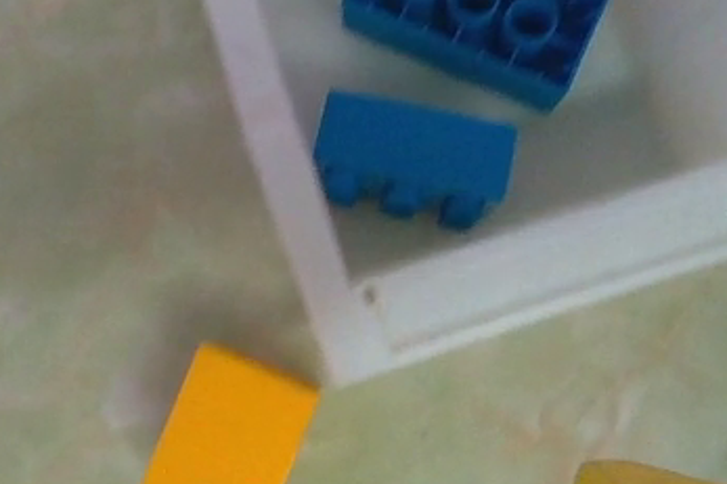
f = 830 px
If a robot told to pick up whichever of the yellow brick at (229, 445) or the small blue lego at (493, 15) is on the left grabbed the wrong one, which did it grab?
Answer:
the small blue lego
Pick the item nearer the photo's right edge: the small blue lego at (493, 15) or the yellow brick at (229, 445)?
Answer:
the small blue lego
